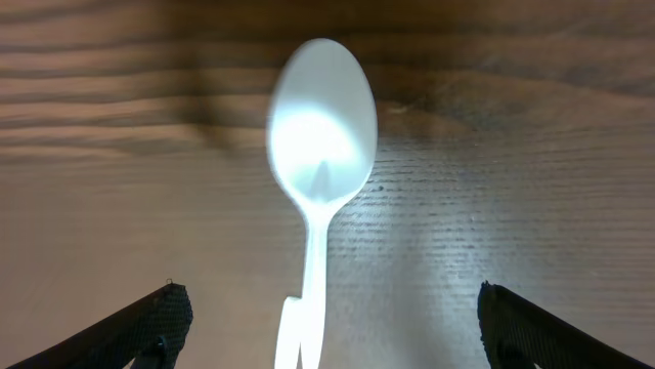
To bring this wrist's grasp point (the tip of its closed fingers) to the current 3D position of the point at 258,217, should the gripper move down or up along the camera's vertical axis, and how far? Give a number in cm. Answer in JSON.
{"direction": "up", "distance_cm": 2.0}

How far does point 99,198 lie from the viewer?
0.486 ft

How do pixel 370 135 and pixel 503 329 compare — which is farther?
pixel 370 135

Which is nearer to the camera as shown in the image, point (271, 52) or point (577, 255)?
point (271, 52)

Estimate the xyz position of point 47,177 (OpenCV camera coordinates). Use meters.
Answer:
(-0.125, -0.003, 0.146)

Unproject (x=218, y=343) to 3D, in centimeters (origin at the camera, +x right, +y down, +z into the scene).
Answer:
(-6.1, 8.8, 18.2)

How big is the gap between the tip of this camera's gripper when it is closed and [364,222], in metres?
0.051

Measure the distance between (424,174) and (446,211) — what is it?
19mm

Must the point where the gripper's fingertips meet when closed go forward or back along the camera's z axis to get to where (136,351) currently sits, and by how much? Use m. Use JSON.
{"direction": "back", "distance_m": 0.022}

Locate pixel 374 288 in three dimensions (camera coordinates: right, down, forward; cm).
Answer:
(2.1, 4.8, 15.6)

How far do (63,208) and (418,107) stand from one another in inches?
6.43

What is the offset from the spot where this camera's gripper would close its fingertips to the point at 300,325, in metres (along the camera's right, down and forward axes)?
(-0.014, 0.038, 0.075)

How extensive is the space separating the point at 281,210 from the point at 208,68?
0.062 meters

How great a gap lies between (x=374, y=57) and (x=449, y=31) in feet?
0.083

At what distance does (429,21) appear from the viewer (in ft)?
0.349

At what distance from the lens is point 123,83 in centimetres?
12.5

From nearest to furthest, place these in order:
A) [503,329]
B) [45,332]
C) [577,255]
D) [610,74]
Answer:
[503,329] → [610,74] → [577,255] → [45,332]

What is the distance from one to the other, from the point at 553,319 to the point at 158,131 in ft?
0.460

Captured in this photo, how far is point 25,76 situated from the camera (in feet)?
0.417

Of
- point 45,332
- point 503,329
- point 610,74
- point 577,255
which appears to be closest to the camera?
point 503,329

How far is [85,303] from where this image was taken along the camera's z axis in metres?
0.179

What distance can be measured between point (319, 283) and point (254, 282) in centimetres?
3.2

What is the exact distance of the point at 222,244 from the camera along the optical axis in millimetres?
153

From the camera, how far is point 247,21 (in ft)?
0.366

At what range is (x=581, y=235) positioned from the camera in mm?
134

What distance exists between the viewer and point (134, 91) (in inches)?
4.94

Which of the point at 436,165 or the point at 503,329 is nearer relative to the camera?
the point at 503,329
